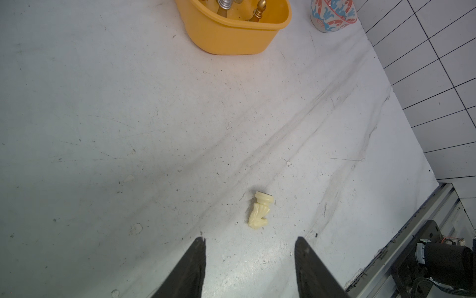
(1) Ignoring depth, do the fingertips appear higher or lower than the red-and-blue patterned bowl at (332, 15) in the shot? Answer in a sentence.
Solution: In the shot, the fingertips appear lower than the red-and-blue patterned bowl at (332, 15).
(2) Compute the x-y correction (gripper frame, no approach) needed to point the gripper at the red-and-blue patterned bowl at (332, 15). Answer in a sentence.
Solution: The sideways and vertical offset from the gripper's axis to the red-and-blue patterned bowl at (332, 15) is 17.9 centimetres right and 16.4 centimetres up.
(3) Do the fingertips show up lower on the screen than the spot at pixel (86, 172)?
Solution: Yes.
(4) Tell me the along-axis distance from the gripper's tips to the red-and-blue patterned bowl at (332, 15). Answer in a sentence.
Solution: Along the gripper's pointing direction, the red-and-blue patterned bowl at (332, 15) lies ahead of the fingertips by 36.6 centimetres.
